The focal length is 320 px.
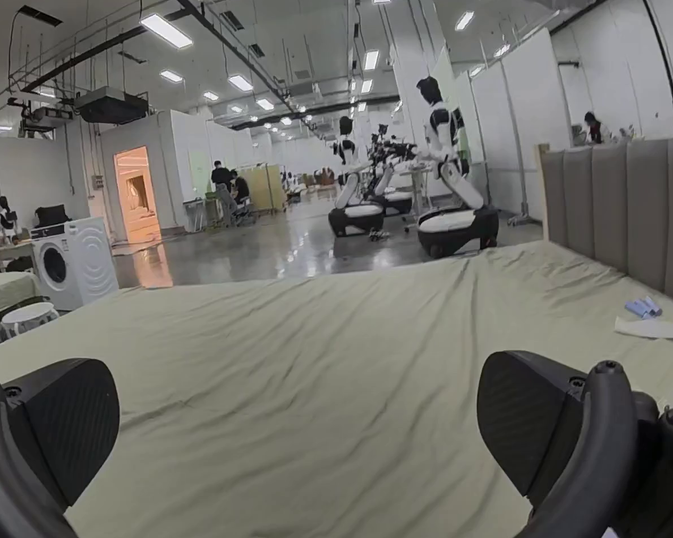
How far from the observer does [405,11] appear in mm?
5010

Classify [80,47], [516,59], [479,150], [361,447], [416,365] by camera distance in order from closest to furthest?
[361,447] < [416,365] < [516,59] < [479,150] < [80,47]

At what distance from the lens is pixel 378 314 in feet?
2.831

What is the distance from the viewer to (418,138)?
577.4 cm

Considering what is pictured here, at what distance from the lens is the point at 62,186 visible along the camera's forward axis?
5821mm

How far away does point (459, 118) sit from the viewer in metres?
2.429

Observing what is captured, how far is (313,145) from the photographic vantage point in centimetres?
758.0

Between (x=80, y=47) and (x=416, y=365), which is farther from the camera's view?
(x=80, y=47)

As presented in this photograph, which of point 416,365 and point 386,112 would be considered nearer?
point 416,365

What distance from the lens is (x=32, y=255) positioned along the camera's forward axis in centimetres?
223.6

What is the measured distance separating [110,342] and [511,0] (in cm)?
963.2

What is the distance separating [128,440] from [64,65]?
643.0 cm

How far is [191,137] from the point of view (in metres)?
7.051

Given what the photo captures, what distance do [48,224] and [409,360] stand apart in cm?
329.7

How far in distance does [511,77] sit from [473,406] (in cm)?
350.1

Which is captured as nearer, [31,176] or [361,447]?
[361,447]

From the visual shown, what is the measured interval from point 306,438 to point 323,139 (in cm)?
785.2

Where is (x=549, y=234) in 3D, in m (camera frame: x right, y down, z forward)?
(0.854, -0.095, 1.118)

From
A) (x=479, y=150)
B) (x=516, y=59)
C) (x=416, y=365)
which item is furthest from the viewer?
(x=479, y=150)

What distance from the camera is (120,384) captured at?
0.595 meters

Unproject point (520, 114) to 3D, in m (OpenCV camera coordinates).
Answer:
(1.988, -1.485, 2.774)

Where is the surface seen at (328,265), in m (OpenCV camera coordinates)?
(-0.081, -0.029, 3.256)

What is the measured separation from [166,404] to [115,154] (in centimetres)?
862.3
